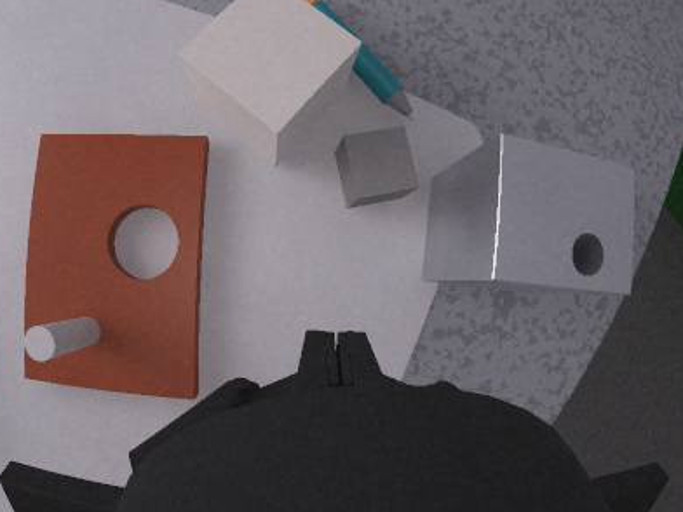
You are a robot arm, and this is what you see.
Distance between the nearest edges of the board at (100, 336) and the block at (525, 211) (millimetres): 109
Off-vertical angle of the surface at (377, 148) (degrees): 90
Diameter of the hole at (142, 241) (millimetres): 35
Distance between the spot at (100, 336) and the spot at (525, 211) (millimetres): 191
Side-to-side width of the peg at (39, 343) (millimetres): 14
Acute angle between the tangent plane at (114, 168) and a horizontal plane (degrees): 0
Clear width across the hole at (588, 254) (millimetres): 17
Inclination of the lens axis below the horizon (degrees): 81
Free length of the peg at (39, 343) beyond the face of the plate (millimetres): 50
